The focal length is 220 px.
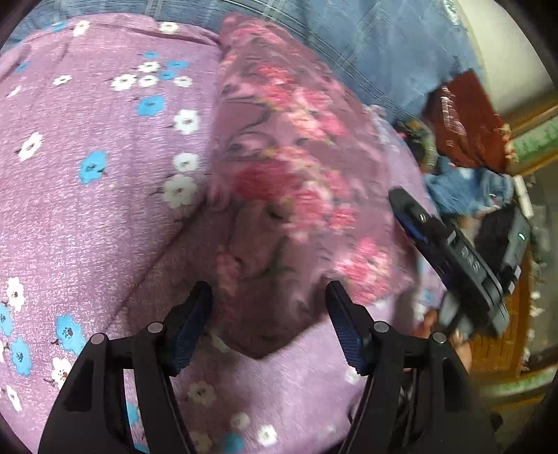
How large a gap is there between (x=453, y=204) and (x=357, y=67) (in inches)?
14.25

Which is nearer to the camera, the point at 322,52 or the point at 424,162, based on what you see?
the point at 322,52

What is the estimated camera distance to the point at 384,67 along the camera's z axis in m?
0.304

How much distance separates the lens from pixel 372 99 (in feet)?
1.244

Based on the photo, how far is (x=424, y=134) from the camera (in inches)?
14.91

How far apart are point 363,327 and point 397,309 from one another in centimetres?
12.8

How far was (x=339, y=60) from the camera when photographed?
11.49 inches

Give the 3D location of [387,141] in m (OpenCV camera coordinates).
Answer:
(0.215, -0.163, 0.331)

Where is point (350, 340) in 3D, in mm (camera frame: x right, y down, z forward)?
(32, 45, 75)

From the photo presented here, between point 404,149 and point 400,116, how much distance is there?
0.440 ft

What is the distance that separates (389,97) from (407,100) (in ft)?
0.196

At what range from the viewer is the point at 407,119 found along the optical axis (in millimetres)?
409

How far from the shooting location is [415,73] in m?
0.306

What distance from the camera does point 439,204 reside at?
370 millimetres

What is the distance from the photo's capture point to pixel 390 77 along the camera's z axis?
1.069ft
